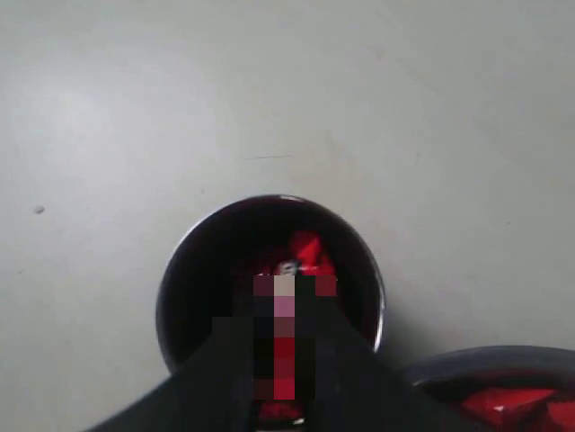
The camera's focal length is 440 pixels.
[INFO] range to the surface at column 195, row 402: 6.5 cm.
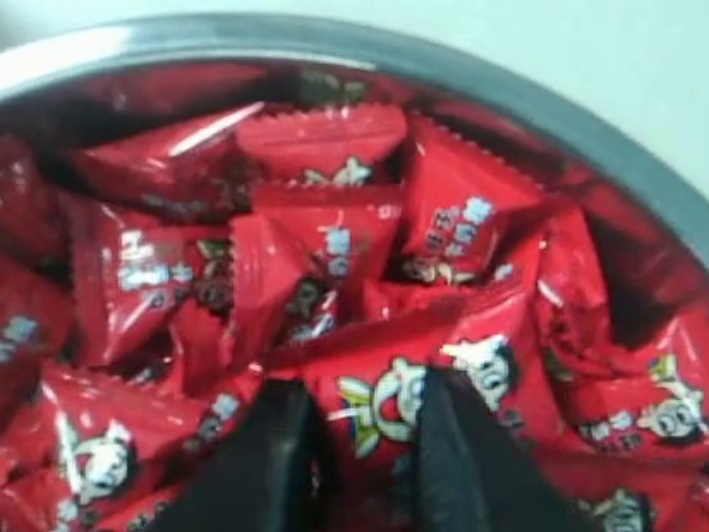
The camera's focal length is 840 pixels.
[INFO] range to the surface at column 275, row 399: 10.9 cm.
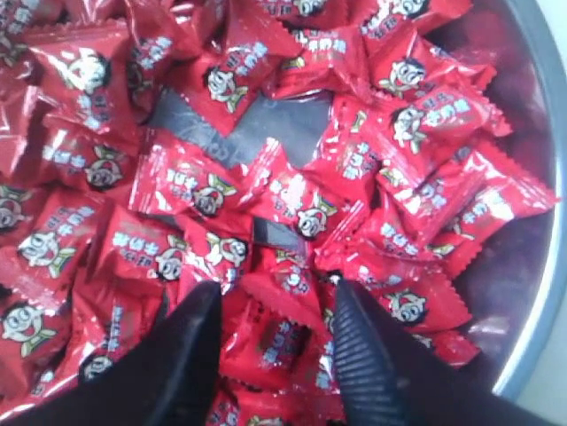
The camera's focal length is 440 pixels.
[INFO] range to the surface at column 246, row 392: 14.9 cm.
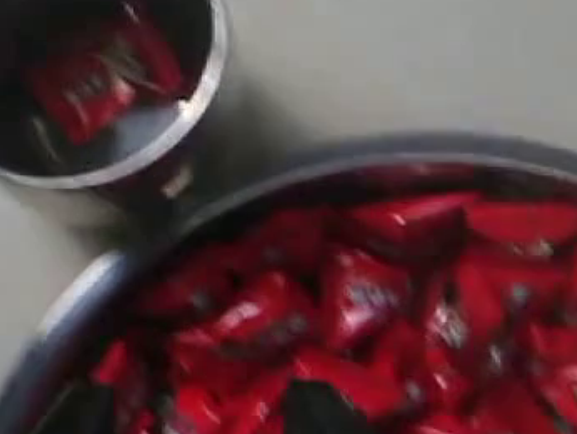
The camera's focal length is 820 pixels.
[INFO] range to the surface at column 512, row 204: 22.2 cm.
